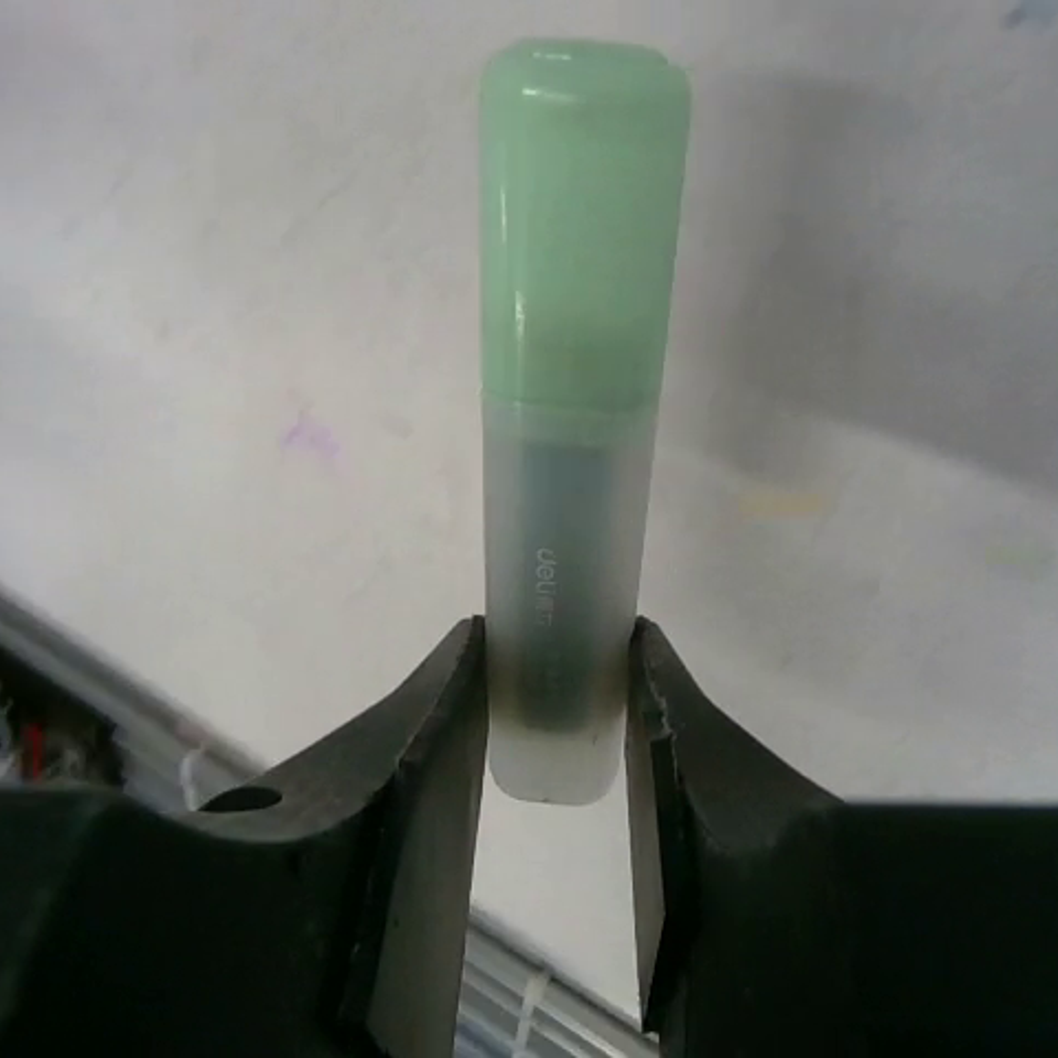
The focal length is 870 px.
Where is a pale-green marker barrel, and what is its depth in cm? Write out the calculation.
Location: (565, 552)
Endpoints: (483, 422), (655, 422)
Span in pixels = 655 - 483 = 172 px
Real span: about 2.3 cm
Distance from the camera = focal length * real span / span in pixels = 870 * 2.3 / 172 = 11.6 cm
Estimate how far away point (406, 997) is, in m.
0.08
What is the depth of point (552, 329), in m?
0.10
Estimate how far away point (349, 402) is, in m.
0.26
